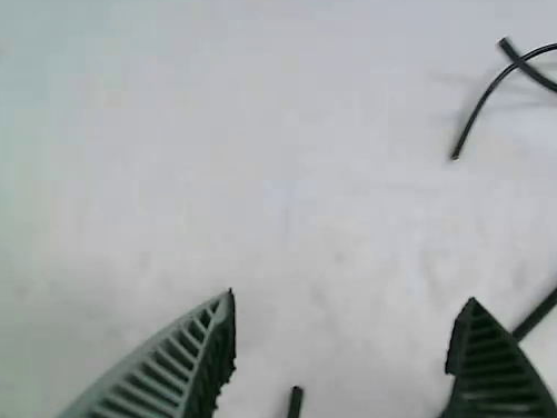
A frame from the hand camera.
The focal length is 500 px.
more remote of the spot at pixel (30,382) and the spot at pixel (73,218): The spot at pixel (73,218).
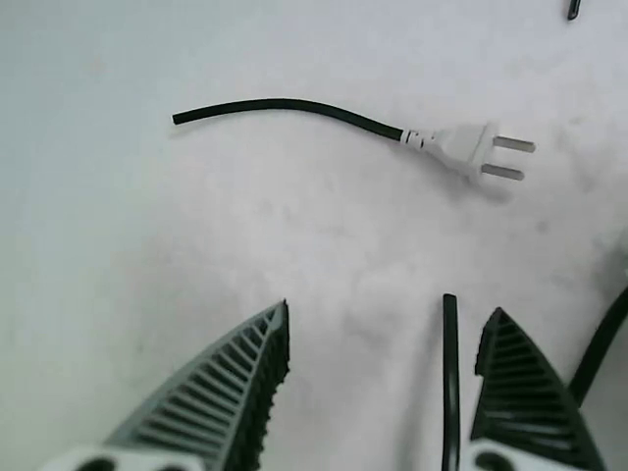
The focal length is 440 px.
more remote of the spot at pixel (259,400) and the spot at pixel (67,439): The spot at pixel (67,439).
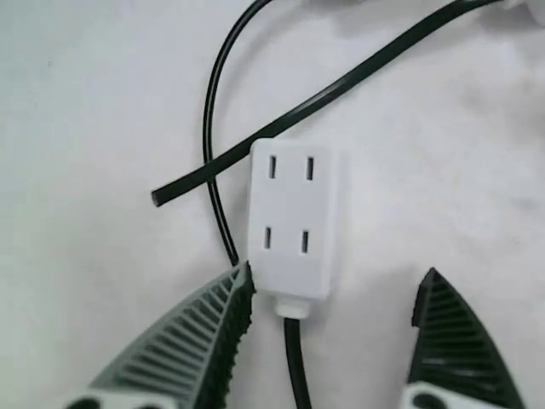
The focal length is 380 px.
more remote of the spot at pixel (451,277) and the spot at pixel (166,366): The spot at pixel (451,277).
